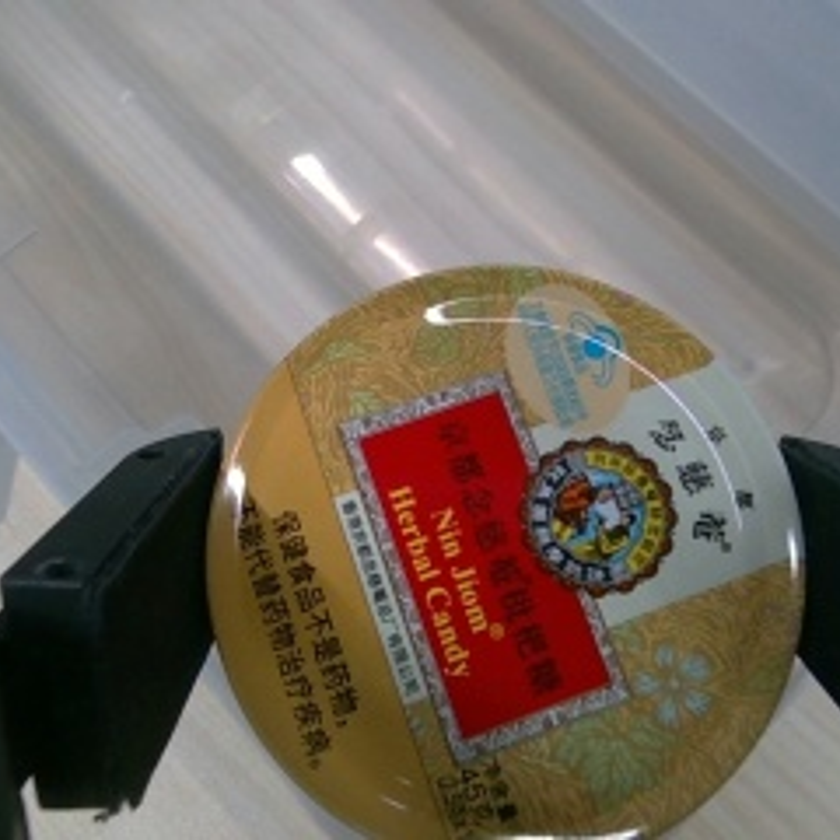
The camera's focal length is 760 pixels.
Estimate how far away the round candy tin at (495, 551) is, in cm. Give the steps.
True size ≈ 5.9 cm
Opposite edges: (211, 551), (796, 551)
Apparent size = 796 − 211 = 585 px
Distance from the camera = focal length × true size ÷ apparent size = 760 × 5.9 ÷ 585 = 7.7 cm
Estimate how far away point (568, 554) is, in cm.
7.6
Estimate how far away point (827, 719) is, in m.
0.210
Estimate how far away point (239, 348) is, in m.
0.236
